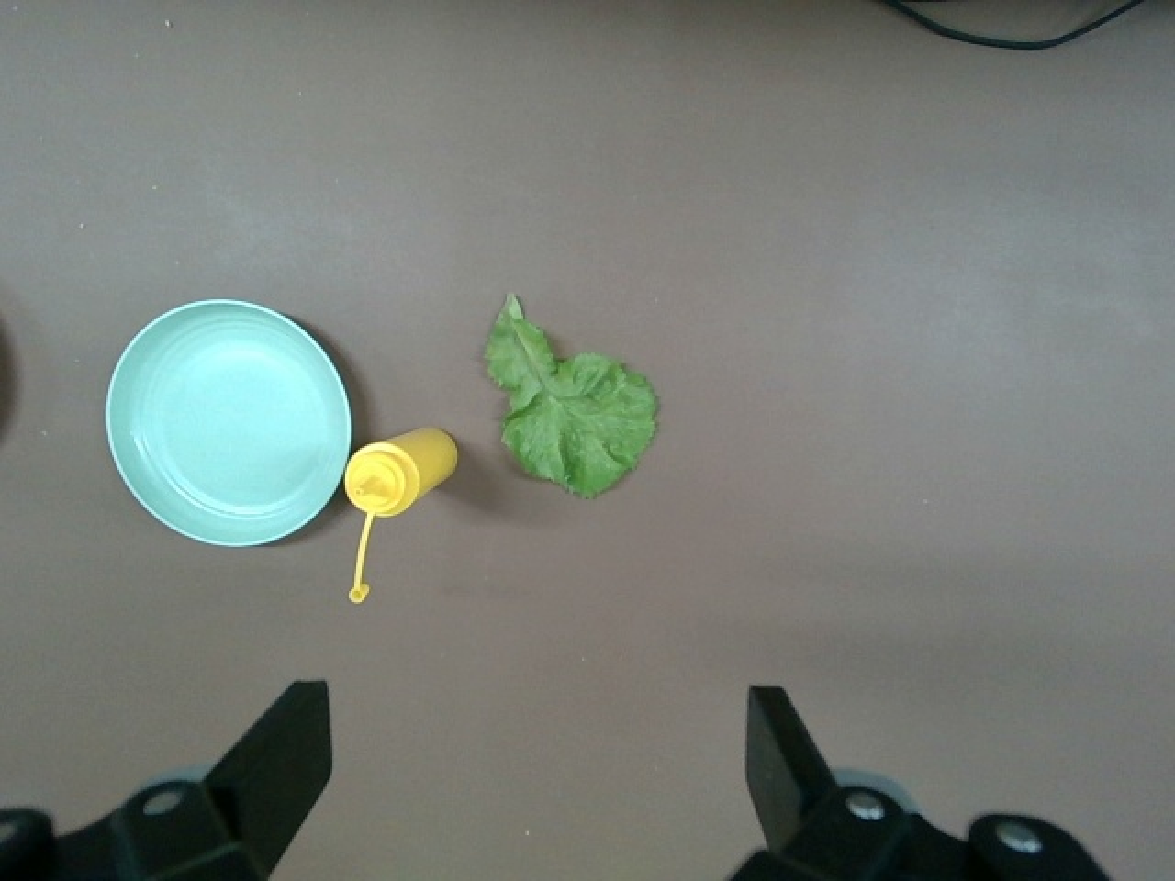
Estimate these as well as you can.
If you had to point to where the yellow squeeze bottle at (393,472) isn't, would you point left or right of centre? right
Pushing it away from the image centre, which direction does the yellow squeeze bottle at (393,472) go: right or left? left
Should a person facing the camera turn left to look at the mint green plate at (226,402)? no
